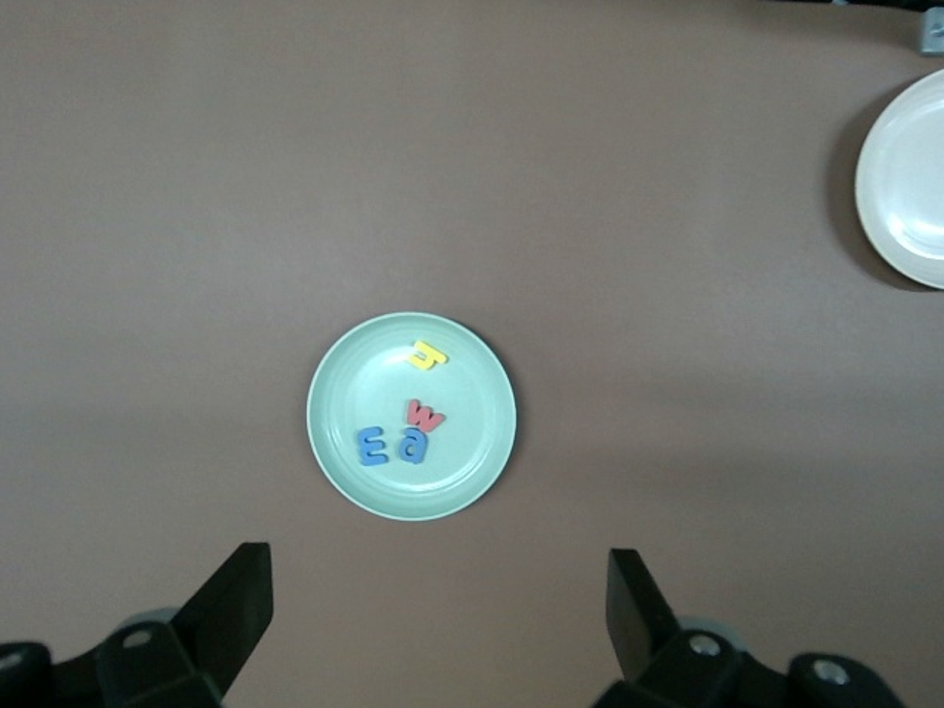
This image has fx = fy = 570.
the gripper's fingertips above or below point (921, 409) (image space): below
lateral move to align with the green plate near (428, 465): left by 4 cm
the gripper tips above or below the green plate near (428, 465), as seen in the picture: below
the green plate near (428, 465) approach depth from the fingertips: 39 cm
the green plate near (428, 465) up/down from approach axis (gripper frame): down by 8 cm
